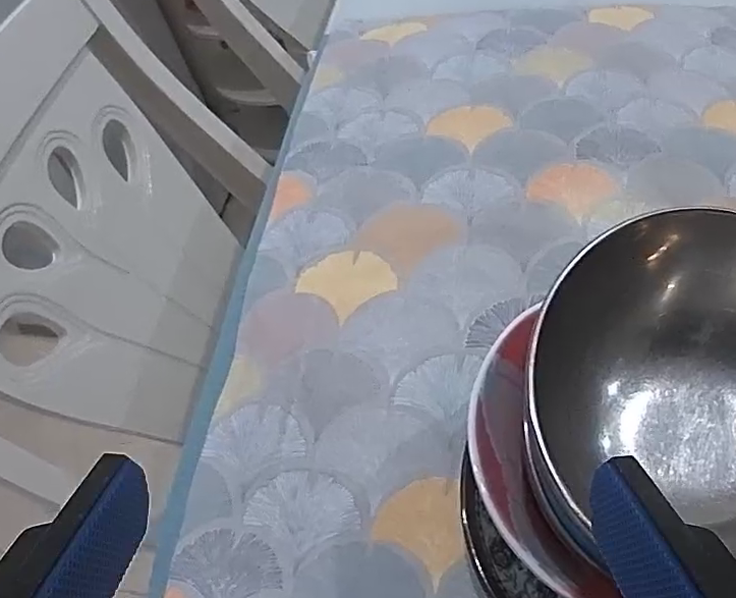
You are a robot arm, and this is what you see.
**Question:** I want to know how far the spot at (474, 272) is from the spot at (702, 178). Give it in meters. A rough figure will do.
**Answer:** Straight line: 0.16 meters.

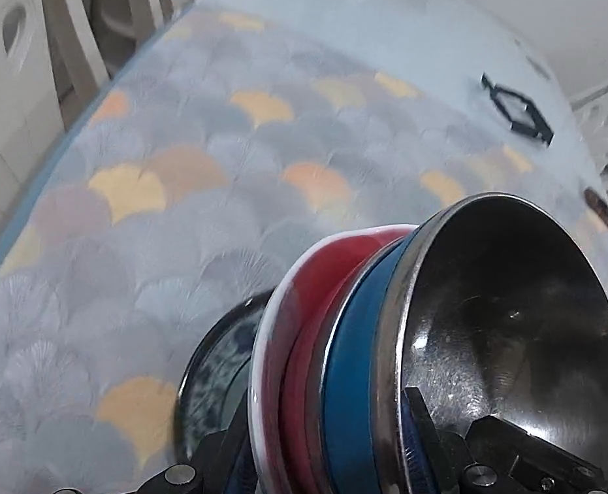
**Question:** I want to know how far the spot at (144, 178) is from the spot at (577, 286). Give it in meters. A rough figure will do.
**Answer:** Straight line: 0.26 meters.

